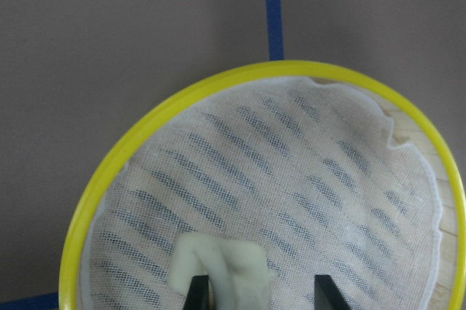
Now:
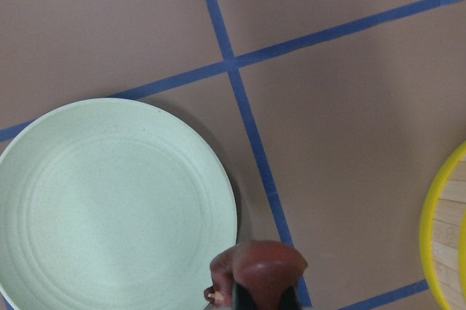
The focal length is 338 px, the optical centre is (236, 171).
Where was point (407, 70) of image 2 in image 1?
out of view
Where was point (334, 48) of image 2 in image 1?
out of view
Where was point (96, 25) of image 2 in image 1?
out of view
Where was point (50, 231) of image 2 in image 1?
out of view
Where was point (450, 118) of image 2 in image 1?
[160, 51]
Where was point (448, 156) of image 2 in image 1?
[147, 109]
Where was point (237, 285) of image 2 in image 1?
on the gripper
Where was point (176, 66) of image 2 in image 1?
out of view
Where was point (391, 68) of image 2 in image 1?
out of view
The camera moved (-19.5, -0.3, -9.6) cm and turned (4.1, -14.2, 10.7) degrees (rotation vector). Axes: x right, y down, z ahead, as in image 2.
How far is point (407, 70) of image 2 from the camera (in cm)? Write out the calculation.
Same point in image 1: out of view, so can't triangulate
Depth by eye ≈ 29.7 cm
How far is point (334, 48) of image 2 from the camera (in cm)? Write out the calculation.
Same point in image 1: out of view, so can't triangulate
Depth by eye ≈ 29.4 cm
